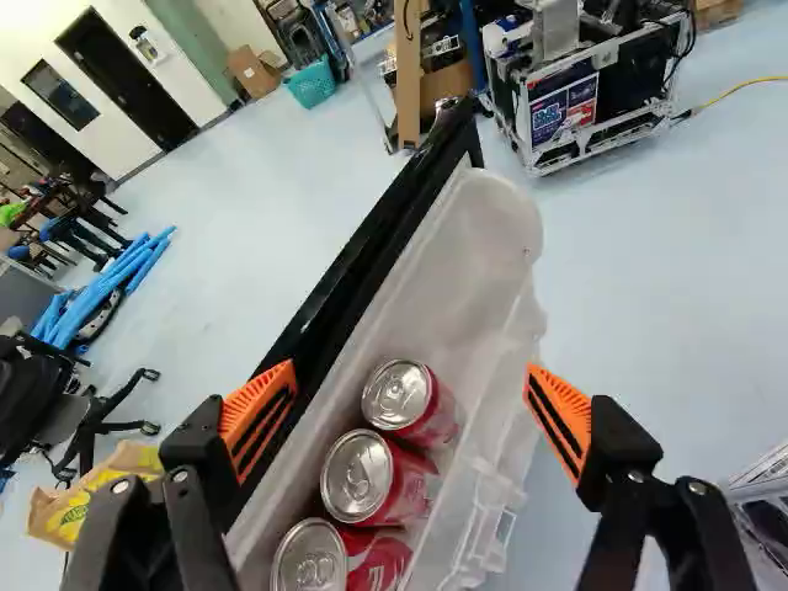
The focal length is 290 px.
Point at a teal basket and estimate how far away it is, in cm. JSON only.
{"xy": [310, 85], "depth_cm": 337.8}
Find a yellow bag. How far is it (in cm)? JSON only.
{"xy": [129, 458], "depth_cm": 100.0}
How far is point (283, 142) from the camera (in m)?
3.225
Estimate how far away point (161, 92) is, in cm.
491.1
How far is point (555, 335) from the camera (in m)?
0.938
